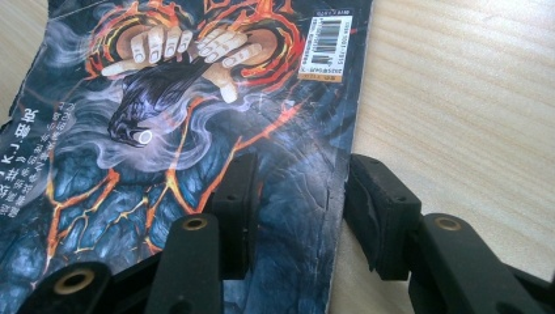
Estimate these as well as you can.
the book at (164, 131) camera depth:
12 cm
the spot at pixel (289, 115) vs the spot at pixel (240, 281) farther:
the spot at pixel (289, 115)
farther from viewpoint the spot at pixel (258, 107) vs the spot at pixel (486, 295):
the spot at pixel (258, 107)
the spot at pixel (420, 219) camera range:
7 cm
